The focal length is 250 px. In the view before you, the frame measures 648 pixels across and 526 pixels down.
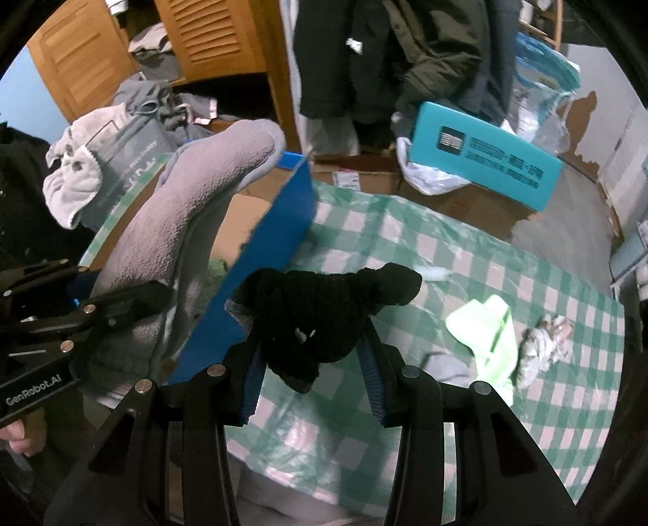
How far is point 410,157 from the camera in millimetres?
455

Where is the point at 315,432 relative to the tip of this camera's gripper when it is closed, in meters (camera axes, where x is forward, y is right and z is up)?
(0.091, 0.001, -0.145)

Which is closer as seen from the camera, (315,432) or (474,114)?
(315,432)

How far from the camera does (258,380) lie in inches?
3.35

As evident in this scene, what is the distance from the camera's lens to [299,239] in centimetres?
34.0

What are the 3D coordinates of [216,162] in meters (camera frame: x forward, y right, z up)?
(0.115, -0.050, 0.051)

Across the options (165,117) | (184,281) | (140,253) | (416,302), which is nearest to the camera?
(140,253)

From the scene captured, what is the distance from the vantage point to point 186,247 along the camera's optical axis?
128 millimetres

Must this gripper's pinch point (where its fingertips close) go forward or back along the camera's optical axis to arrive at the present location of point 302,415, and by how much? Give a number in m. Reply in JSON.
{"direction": "forward", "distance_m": 0.100}

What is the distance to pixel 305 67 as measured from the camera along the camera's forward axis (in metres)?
0.441

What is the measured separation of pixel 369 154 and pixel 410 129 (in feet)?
0.918

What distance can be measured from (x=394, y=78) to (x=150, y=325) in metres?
0.633

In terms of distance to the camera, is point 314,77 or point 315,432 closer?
point 315,432

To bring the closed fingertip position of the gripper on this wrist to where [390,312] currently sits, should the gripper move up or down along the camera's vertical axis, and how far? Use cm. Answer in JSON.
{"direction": "down", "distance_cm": 2.3}

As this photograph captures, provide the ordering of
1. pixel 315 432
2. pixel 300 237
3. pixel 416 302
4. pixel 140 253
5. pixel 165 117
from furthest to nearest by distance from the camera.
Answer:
pixel 165 117 > pixel 300 237 > pixel 416 302 > pixel 315 432 > pixel 140 253

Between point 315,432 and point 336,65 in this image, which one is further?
point 336,65

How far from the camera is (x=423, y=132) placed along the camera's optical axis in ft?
1.334

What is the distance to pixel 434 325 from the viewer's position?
0.272 m

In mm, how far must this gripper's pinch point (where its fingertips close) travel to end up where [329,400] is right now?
155

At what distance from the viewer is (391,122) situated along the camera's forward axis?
1.888 ft

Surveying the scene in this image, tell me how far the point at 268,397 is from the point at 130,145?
0.640 m

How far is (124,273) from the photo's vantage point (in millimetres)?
100

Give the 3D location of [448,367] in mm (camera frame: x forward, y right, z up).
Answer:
(217, 141, -111)

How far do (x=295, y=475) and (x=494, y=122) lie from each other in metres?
0.649

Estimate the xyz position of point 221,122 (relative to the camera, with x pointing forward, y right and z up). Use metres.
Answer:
(0.831, -0.365, 0.551)

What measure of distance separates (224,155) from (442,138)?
1.465 ft

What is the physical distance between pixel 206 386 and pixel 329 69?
58.4 cm
